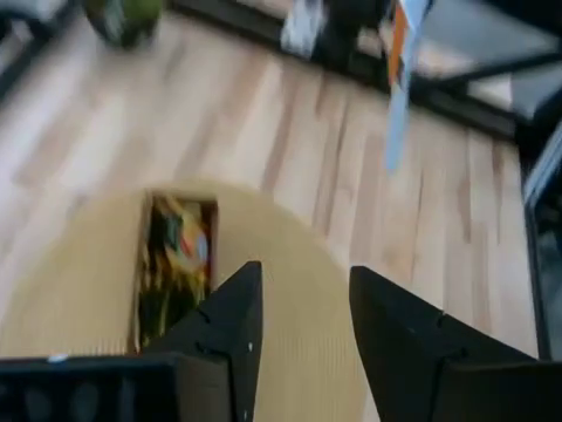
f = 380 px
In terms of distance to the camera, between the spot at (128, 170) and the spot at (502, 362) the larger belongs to the spot at (128, 170).
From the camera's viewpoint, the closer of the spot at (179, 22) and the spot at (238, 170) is the spot at (238, 170).
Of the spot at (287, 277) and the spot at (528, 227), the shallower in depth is the spot at (287, 277).
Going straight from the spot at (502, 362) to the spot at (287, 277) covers 15 in.
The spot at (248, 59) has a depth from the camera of 23 in.
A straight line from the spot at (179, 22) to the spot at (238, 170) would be 10 in long.
